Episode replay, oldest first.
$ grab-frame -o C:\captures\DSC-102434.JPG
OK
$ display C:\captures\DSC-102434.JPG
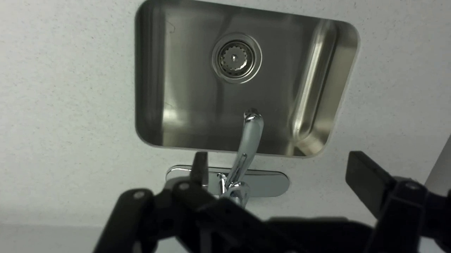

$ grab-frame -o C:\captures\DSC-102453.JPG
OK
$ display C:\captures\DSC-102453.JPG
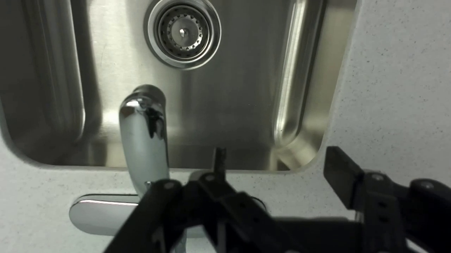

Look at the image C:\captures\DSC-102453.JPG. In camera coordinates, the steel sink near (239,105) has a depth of 46.4 centimetres.
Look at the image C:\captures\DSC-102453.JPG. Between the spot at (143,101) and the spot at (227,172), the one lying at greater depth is the spot at (227,172).
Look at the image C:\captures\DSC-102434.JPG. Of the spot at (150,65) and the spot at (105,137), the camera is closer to the spot at (105,137).
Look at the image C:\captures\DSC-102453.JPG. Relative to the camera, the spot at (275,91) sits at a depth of 45.5 centimetres.
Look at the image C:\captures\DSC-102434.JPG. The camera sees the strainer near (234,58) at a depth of 60.7 centimetres.
